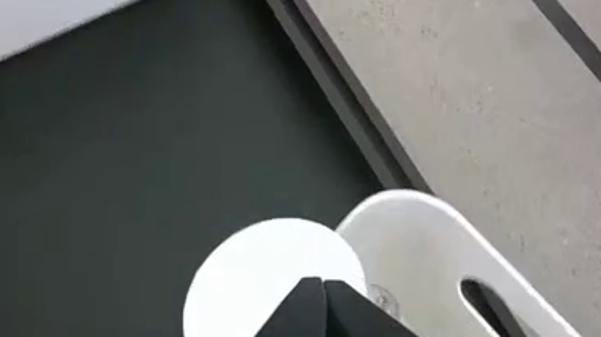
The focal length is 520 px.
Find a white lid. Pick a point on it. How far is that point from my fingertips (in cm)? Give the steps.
Where the fingertips would meet: pixel (327, 299), depth ~ 10.9 cm
White lid: pixel (286, 249), depth ~ 12.3 cm
Ahead = object depth - fingertip depth = 12.3 - 10.9 = 1.4 cm
Right of the fingertips ~ -0.8 cm
Down from the fingertips ~ -0.9 cm
Straight-line distance = sqrt(ahead**2 + right**2 + down**2) = sqrt(1.4**2 + (-0.8)**2 + (-0.9)**2) = 1.8 cm
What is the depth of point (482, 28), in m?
1.386
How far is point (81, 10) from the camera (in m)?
0.260
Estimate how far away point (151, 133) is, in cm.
25.5
